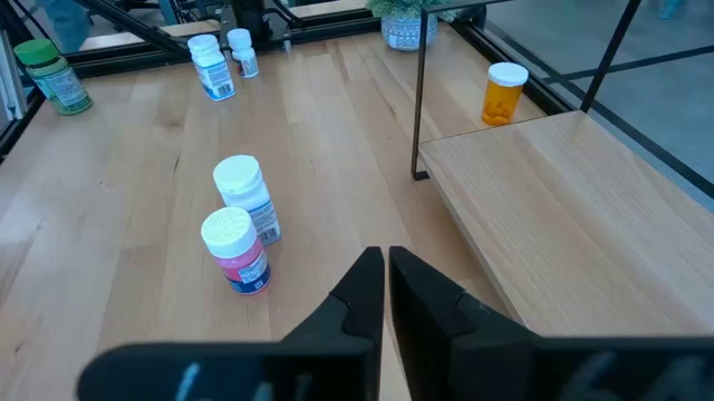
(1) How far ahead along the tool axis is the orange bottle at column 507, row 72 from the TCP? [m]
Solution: About 0.354 m.
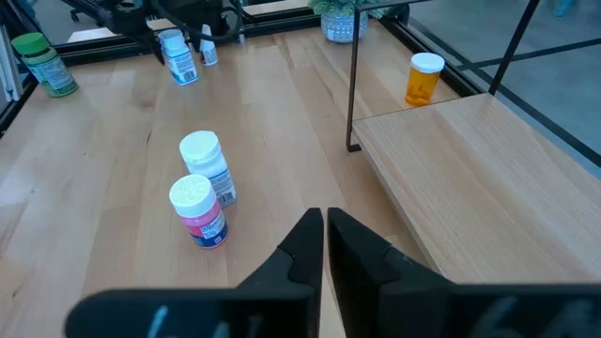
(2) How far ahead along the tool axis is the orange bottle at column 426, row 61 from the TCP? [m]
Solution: About 0.354 m.
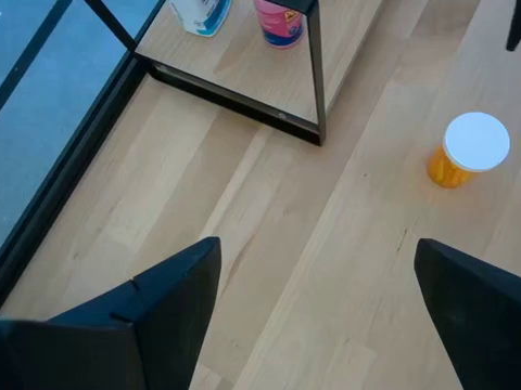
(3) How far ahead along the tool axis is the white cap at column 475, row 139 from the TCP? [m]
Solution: About 0.162 m.
